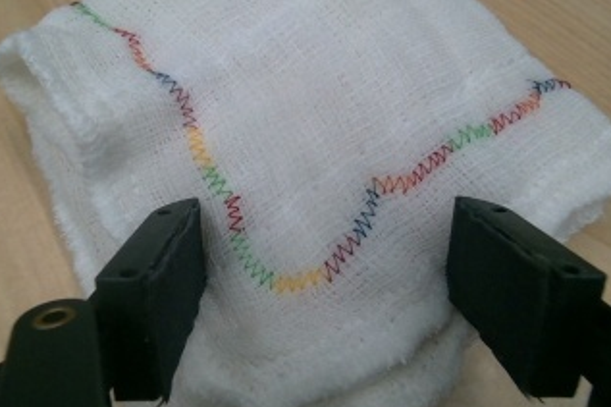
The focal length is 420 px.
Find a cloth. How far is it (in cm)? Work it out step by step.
Position in the image: (317, 95)
Edges: (53, 195), (610, 195)
Apparent size = 610 - 53 = 557 px
Actual size ≈ 14.0 cm
Depth = focal length × actual size / apparent size = 420 × 14.0 / 557 = 10.6 cm
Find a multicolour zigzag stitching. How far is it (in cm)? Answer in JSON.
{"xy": [388, 184], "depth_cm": 9.2}
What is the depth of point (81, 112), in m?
0.091
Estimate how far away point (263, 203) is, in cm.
9.2
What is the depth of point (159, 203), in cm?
9.3
